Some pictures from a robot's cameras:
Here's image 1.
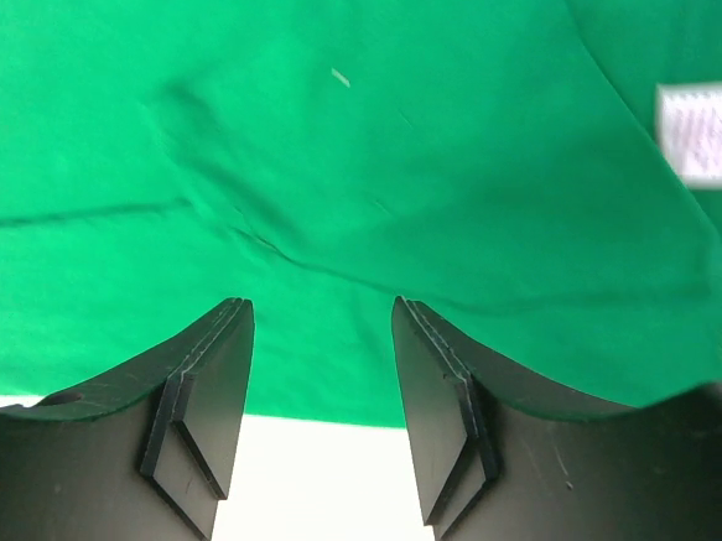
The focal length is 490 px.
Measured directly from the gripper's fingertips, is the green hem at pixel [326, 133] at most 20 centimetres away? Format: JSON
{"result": true}

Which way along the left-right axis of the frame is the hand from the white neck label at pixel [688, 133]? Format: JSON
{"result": "left"}

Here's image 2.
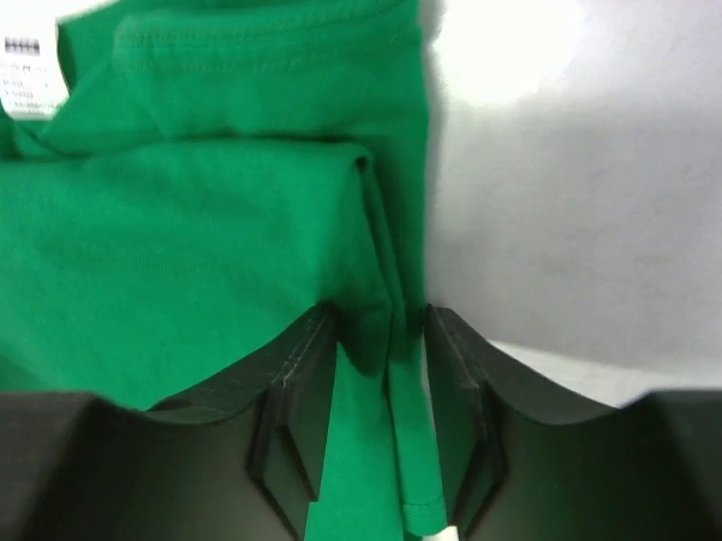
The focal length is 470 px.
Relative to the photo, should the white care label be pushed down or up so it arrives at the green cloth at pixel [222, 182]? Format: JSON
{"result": "down"}

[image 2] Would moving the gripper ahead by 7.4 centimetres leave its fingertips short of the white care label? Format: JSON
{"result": false}

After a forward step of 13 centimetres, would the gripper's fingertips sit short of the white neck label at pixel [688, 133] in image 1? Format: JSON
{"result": false}

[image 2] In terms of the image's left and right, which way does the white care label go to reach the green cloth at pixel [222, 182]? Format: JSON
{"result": "right"}

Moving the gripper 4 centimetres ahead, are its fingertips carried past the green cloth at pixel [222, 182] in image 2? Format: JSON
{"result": true}

